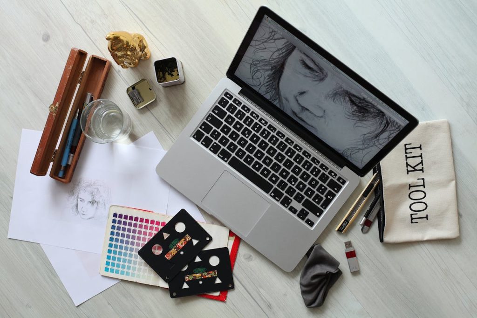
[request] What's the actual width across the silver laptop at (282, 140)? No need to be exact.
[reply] Roughly 291 mm.
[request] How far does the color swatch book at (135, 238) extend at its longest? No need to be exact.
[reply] I make the color swatch book at (135, 238) about 232 mm.
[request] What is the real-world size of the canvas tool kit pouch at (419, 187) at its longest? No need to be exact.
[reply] Roughly 213 mm.
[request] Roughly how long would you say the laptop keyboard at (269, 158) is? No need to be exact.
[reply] around 260 mm
